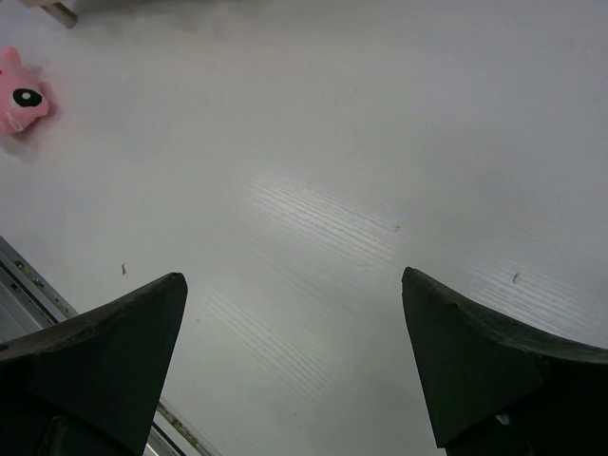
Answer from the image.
Guess how far the spot at (547, 177) is from the lens. [millimetres]
Answer:
The depth is 269mm.
camera to the spot at (259, 168) distance pls
[millimetres]
Answer:
Roughly 365mm.
Measure how far the spot at (9, 265) and the spot at (449, 296) are from each other. [millimetres]
Answer:
About 561mm apart.
